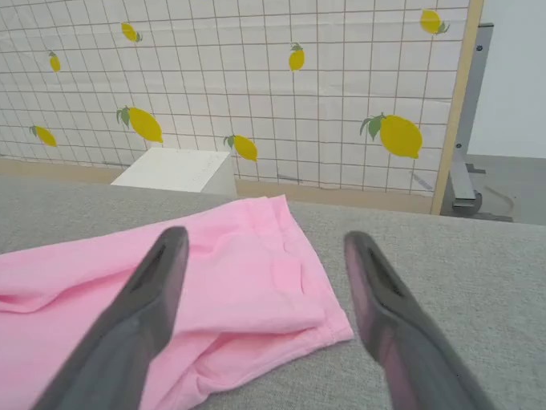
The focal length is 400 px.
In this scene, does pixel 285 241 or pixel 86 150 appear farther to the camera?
pixel 86 150

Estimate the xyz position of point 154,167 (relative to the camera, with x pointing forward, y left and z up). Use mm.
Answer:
(912, 276, 87)

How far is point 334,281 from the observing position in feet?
0.901

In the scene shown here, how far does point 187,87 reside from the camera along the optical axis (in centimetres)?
86.3

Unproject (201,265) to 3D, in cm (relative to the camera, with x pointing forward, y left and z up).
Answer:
(26.6, 4.8, -4.1)

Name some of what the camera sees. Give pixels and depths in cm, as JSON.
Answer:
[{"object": "white box", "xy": [176, 172], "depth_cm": 87.8}, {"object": "lemon-print panel", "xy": [260, 52], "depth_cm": 77.4}]

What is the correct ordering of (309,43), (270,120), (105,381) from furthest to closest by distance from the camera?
(270,120), (309,43), (105,381)

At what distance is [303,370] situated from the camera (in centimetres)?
21.9

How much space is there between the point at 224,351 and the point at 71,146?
103.8cm

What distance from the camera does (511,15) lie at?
0.779 metres

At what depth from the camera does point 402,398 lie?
0.072 meters

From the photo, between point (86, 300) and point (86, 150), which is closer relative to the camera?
point (86, 300)

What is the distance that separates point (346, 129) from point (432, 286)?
58.9cm

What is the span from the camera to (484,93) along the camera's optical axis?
87.2 cm

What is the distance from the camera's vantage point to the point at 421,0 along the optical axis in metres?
0.653

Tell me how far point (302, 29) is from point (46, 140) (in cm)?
78.9

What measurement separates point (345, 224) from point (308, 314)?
12.7 cm

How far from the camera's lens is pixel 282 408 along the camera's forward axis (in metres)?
0.201
